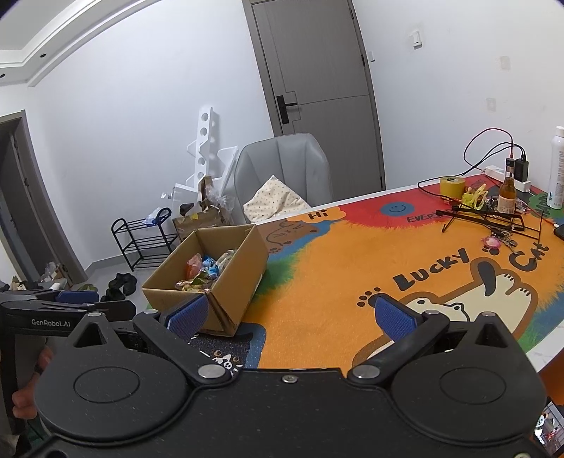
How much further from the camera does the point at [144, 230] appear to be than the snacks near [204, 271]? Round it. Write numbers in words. Six feet.
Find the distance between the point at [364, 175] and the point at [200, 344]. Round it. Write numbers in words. Seven feet.
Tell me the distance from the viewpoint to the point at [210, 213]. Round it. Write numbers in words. Six feet.
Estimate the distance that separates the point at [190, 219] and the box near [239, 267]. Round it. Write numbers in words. Six feet.
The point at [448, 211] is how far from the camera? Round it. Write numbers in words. Two feet.
